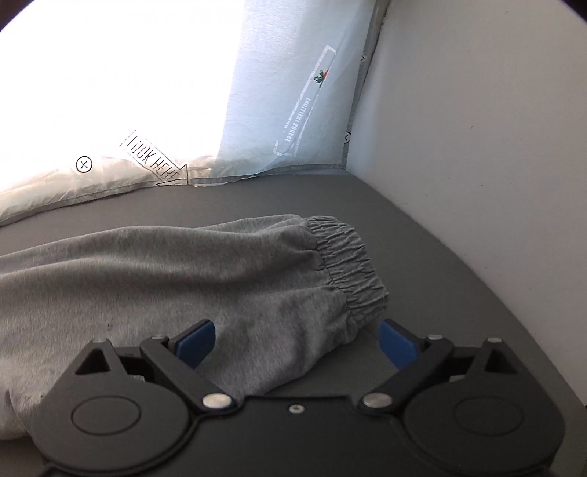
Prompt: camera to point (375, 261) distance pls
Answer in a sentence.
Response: Seen from the camera, point (375, 261) lies at a depth of 363 mm.

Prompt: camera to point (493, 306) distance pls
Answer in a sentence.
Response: Seen from the camera, point (493, 306) lies at a depth of 346 mm.

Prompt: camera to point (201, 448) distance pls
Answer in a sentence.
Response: Seen from the camera, point (201, 448) lies at a depth of 40 mm.

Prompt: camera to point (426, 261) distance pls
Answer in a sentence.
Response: Seen from the camera, point (426, 261) lies at a depth of 392 mm.

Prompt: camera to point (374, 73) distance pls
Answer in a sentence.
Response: Seen from the camera, point (374, 73) lies at a depth of 444 mm.

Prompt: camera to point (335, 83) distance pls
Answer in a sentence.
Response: Seen from the camera, point (335, 83) lies at a depth of 426 mm.

